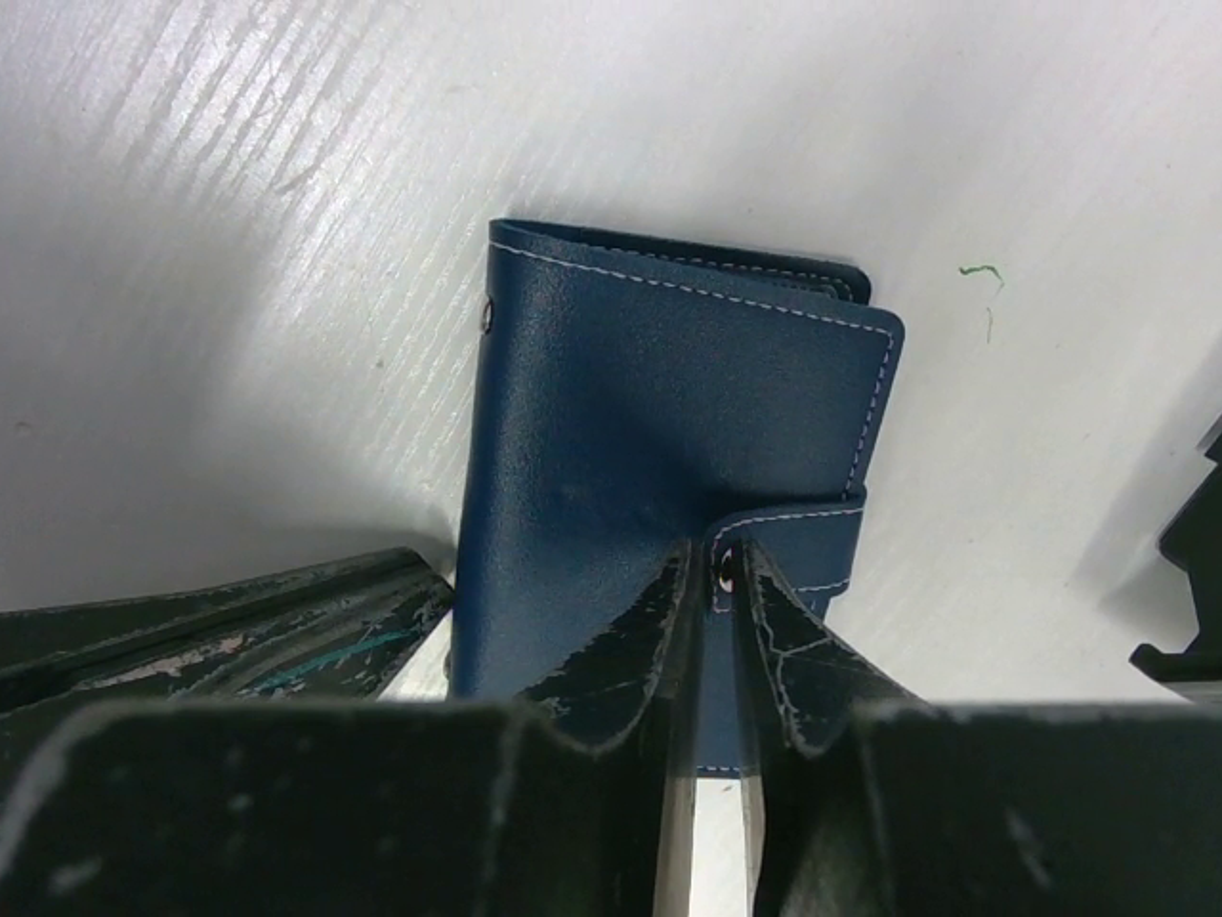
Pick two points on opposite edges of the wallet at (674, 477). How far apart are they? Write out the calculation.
Actual size ≈ 7.7 cm
Edges: (471, 456), (866, 498)
Apparent size = √((866 - 471)² + (498 - 456)²) = 397 px
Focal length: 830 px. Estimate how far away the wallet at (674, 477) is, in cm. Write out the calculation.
Distance = focal length · actual size / apparent size = 830 · 7.7 / 397 = 16.1 cm
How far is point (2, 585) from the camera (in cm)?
15.0
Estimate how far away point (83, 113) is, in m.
0.128
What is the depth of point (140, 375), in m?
0.143
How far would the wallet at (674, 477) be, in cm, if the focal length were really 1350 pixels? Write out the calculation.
Distance = focal length · actual size / apparent size = 1350 · 7.7 / 397 = 26.2 cm
